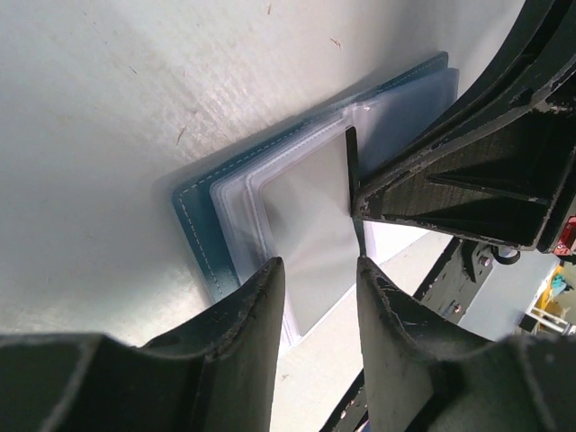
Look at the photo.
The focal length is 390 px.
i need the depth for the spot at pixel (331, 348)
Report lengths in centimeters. roughly 23.7 cm
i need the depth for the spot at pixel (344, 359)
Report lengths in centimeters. roughly 25.5 cm
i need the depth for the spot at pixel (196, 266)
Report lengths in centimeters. roughly 14.4 cm
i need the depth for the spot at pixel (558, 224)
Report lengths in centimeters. roughly 14.9 cm
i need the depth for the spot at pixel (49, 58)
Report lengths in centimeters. roughly 9.3 cm
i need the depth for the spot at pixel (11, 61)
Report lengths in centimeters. roughly 8.9 cm
